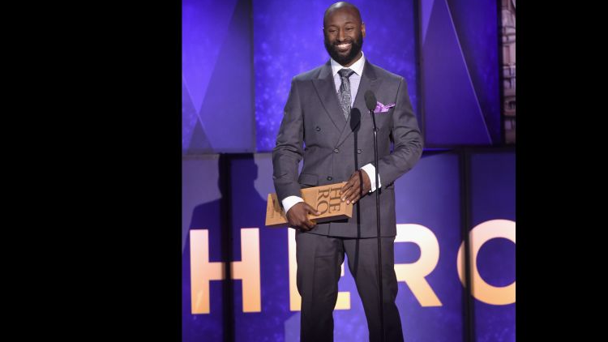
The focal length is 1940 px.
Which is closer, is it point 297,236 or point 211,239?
point 297,236

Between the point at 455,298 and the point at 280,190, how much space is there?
7.91 feet

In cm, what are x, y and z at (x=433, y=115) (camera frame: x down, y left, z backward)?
(-32, -73, -1100)

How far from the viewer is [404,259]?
10.9 m

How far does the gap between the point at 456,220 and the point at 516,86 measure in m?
4.38

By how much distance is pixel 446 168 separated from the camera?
11.0 metres

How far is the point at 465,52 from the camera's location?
1101 cm

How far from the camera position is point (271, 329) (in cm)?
1077

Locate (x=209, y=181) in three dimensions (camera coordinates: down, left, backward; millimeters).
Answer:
(61, 528, -10859)

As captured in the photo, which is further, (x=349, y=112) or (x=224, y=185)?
(x=224, y=185)

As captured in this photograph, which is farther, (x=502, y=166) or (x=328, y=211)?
(x=502, y=166)

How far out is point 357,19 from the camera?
351 inches

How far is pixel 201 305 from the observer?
10.7 m

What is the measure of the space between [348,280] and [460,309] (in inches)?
25.9

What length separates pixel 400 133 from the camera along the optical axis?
29.2 feet

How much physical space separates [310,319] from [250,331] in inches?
78.9

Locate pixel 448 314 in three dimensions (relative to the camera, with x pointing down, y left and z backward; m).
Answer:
(0.81, -0.81, -10.89)

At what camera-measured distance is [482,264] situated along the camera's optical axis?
11.0 meters

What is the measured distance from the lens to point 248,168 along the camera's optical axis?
10909mm

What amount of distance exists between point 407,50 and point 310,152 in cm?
217

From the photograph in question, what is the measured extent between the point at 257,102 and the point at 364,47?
69 centimetres
